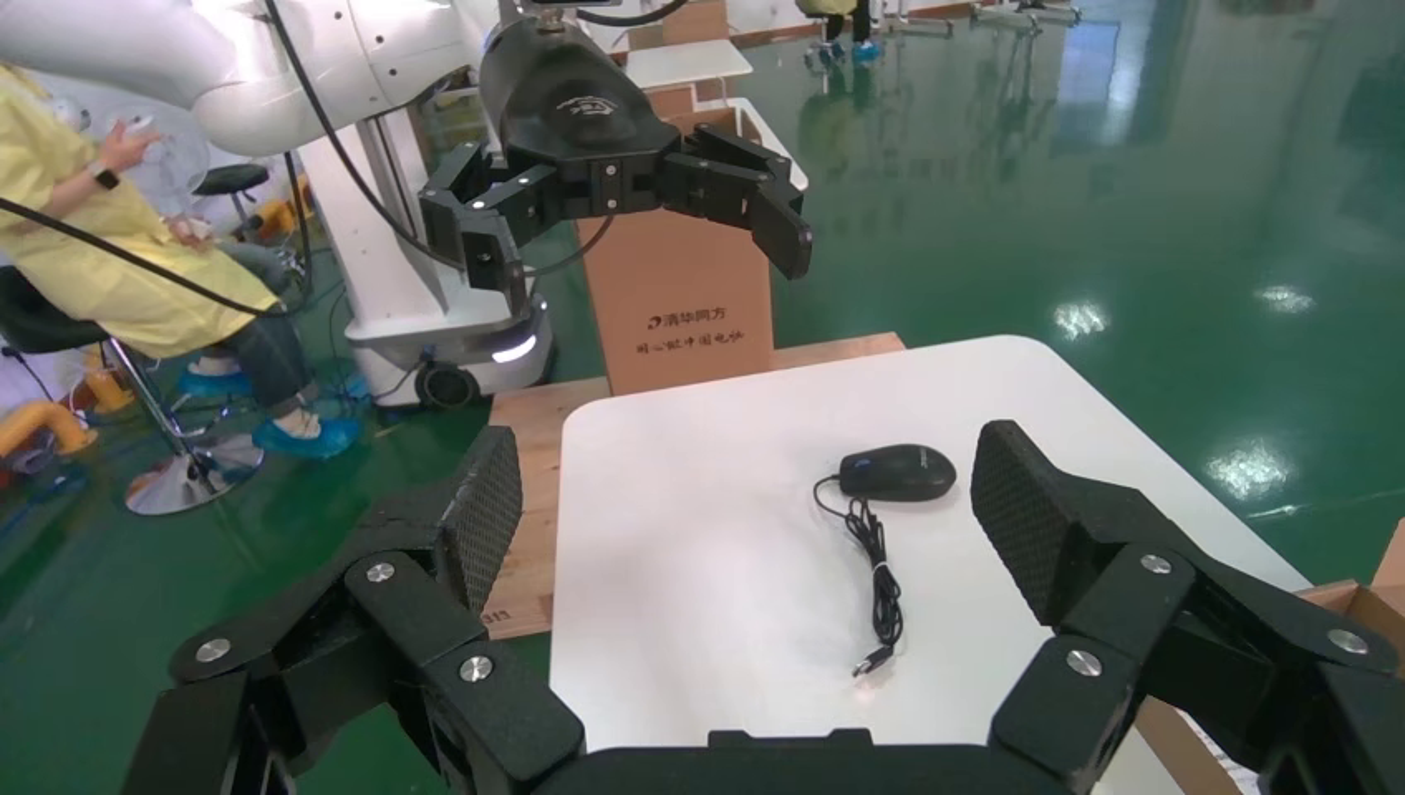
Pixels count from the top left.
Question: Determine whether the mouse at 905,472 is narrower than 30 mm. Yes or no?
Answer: No

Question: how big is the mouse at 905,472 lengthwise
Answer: 107 mm

